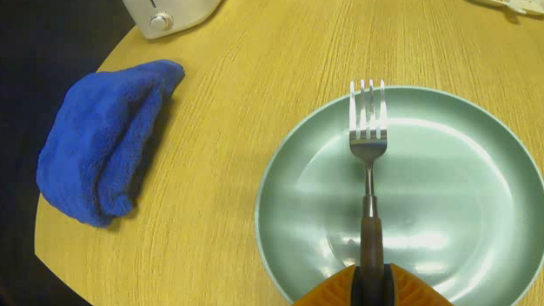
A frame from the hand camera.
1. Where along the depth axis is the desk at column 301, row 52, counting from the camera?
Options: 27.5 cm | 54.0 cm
27.5 cm
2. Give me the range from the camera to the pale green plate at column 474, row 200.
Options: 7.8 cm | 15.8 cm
15.8 cm
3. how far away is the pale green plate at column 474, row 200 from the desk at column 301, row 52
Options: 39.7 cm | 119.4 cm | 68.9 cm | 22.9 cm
22.9 cm
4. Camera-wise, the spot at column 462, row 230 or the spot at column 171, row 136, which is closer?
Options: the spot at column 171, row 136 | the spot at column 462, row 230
the spot at column 462, row 230
